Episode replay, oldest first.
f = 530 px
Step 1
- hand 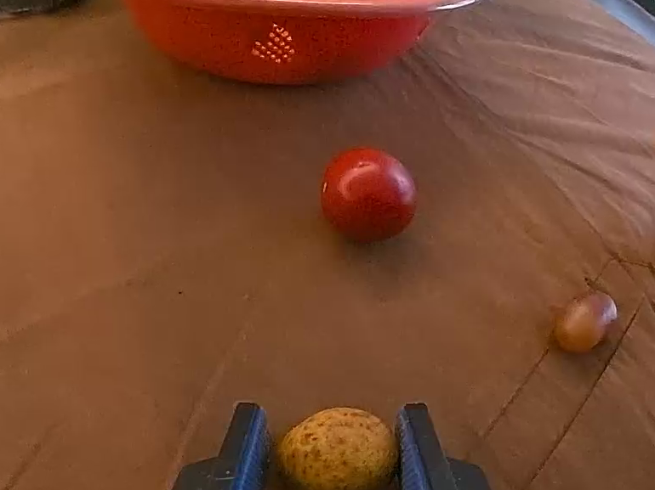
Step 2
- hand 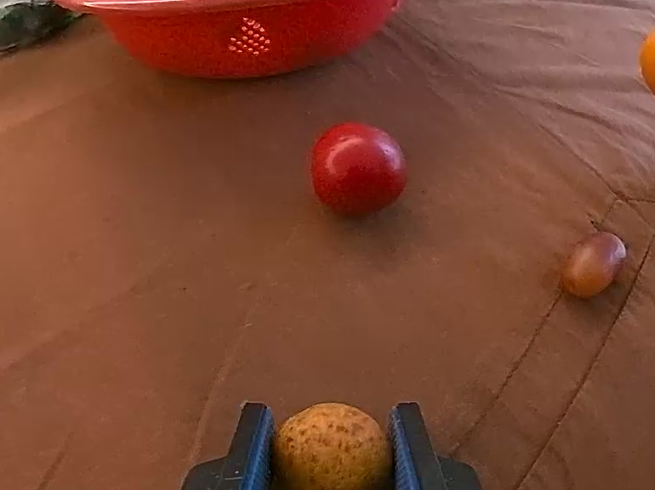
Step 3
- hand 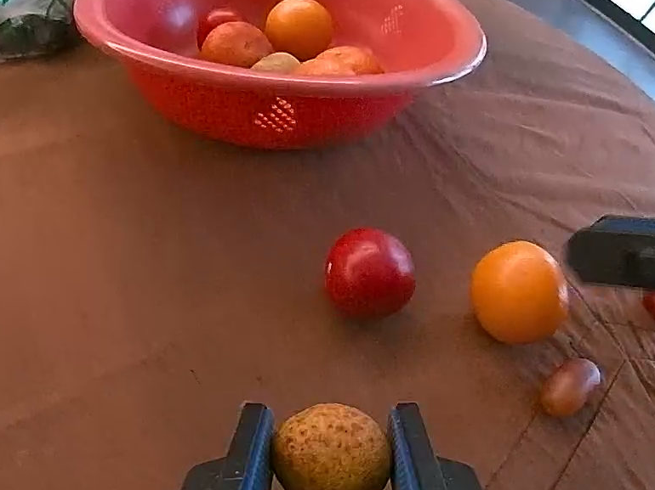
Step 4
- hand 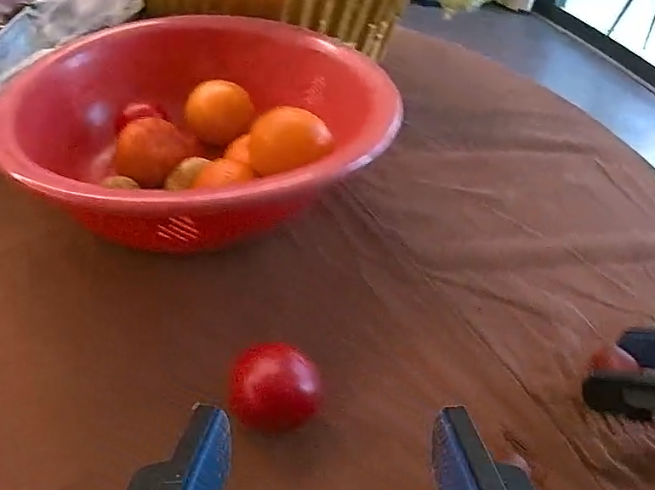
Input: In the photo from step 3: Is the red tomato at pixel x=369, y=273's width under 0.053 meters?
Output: yep
